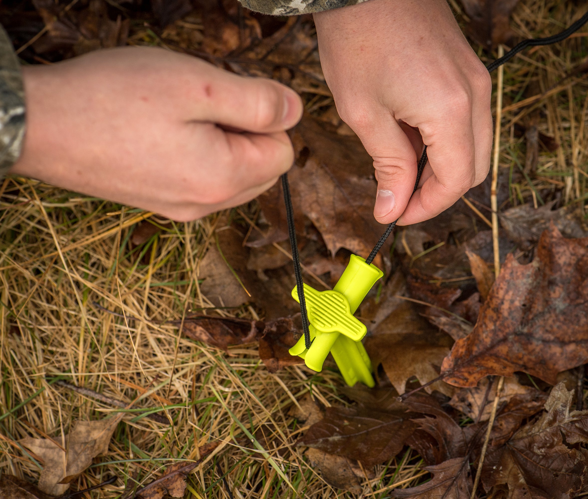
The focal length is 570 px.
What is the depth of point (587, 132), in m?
0.418
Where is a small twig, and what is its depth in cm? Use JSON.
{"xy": [495, 163], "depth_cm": 39.8}
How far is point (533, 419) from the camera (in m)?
0.329
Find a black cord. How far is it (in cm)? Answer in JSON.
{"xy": [296, 258], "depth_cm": 27.9}
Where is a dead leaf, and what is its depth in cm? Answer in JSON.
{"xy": [327, 191], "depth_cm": 37.7}
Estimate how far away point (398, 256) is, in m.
0.389
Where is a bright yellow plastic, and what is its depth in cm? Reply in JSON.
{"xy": [340, 324], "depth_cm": 27.8}
